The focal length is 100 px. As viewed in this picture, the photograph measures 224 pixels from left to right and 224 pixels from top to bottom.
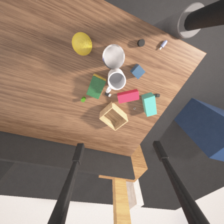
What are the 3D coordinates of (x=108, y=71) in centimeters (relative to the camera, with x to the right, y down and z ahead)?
(-1.6, -17.4, 42.6)

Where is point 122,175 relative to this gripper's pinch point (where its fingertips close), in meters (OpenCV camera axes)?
(0.058, 0.361, 0.501)

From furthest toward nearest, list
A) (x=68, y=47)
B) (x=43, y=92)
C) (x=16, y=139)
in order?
(x=16, y=139)
(x=43, y=92)
(x=68, y=47)

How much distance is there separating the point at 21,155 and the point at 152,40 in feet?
2.706

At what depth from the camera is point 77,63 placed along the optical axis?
1.333 ft

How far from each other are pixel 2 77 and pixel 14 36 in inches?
7.26

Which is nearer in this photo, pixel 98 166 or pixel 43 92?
pixel 43 92

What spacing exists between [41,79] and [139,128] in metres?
0.559

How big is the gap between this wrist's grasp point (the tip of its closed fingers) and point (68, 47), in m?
0.414

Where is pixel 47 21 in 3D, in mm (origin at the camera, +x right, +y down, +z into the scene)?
(-219, -304, 337)

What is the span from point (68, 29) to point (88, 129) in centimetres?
46.1

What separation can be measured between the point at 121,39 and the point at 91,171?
0.674 meters

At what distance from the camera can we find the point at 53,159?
57.4 cm

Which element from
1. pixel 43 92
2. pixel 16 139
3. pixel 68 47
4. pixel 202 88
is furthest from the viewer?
pixel 202 88

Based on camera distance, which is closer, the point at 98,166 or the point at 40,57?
the point at 40,57

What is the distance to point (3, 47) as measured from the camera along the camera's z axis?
0.372 meters

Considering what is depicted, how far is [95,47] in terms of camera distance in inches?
14.94

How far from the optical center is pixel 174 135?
184.3 cm

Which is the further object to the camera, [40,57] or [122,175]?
[122,175]

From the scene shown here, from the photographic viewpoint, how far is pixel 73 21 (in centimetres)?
33.8

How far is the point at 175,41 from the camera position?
0.377 m

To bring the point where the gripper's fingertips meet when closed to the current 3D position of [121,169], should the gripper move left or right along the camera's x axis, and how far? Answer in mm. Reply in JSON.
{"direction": "right", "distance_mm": 50}

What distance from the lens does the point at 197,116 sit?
1289mm

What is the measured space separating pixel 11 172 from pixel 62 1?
4.389ft

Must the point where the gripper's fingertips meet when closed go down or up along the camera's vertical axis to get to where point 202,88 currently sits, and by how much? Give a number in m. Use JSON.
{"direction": "up", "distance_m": 0.362}

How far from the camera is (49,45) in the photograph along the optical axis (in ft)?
1.223

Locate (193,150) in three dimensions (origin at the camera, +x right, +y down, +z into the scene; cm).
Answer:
(170.9, 81.1, 210.3)
